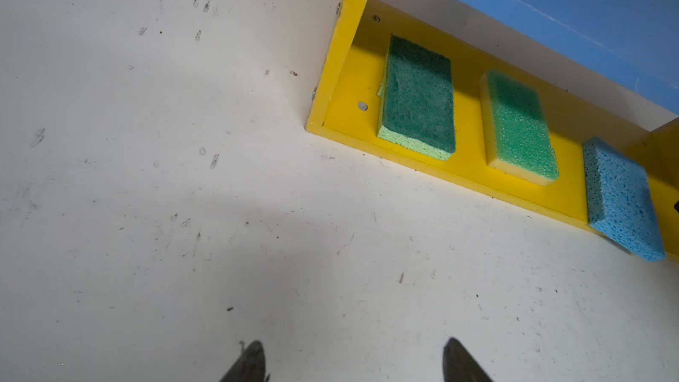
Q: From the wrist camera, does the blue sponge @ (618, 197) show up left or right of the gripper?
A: Right
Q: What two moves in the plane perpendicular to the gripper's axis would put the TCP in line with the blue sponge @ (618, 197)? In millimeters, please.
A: 286mm right / 58mm down
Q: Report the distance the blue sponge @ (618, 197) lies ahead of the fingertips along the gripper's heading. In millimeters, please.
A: 207mm
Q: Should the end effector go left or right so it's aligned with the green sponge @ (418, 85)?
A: Right
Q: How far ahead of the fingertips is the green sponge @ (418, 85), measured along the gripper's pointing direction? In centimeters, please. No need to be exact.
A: 22cm
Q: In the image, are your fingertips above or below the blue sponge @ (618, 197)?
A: Below
